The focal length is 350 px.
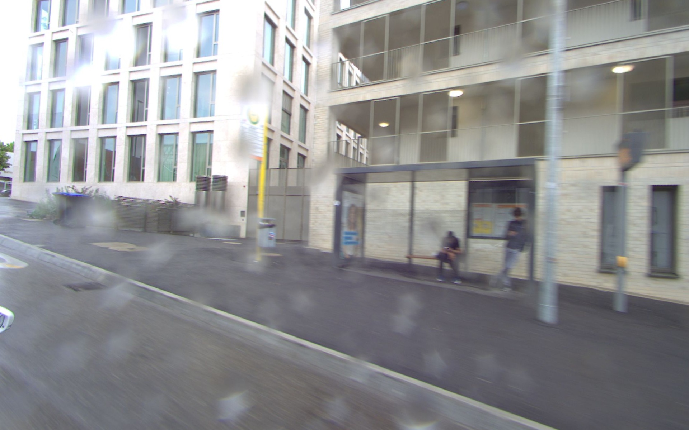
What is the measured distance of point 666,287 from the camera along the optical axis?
8.52 metres

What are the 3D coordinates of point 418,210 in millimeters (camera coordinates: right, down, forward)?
(2360, -460, 11538)

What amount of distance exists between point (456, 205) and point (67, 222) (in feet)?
40.4

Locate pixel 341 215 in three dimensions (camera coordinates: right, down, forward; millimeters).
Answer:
(-123, -214, 9103)

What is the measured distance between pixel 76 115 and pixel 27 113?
551 cm

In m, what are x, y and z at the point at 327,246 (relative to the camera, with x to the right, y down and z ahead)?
(-0.67, 0.79, 13.11)

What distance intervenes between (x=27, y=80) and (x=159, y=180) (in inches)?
622

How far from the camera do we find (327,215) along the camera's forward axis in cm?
1318

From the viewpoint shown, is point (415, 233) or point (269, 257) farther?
point (415, 233)

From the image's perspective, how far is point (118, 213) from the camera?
13.2 metres

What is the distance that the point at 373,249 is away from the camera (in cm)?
1226

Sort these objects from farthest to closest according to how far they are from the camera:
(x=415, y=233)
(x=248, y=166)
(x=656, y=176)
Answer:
(x=248, y=166), (x=415, y=233), (x=656, y=176)

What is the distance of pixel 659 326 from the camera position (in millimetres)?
6003

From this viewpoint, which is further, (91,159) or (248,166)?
(91,159)

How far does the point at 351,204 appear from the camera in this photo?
958 centimetres

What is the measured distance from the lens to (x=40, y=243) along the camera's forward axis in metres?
8.11

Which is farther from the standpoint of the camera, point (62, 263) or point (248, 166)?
point (248, 166)

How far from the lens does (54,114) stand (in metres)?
27.8

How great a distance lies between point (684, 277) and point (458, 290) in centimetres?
571

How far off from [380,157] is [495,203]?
15.3 ft

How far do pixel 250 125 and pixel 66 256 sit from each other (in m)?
4.60

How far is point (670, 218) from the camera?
868 centimetres

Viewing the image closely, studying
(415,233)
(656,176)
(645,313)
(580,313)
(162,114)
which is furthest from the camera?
(162,114)
